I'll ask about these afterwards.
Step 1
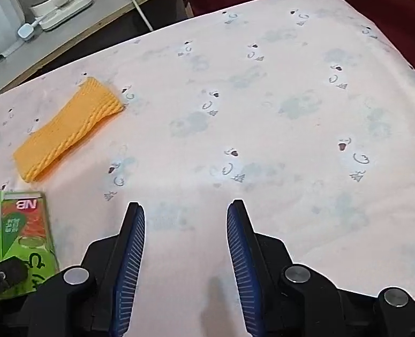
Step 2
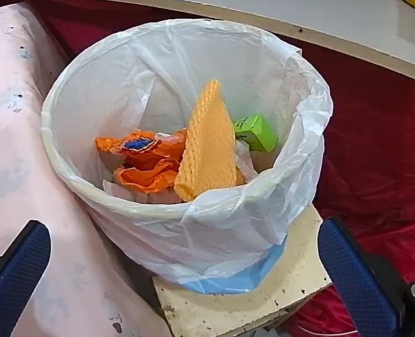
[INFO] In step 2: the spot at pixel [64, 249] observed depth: 7.9 in
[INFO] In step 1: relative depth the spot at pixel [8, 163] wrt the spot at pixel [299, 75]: 2.0 in
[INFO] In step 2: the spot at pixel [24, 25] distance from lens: 16.3 in
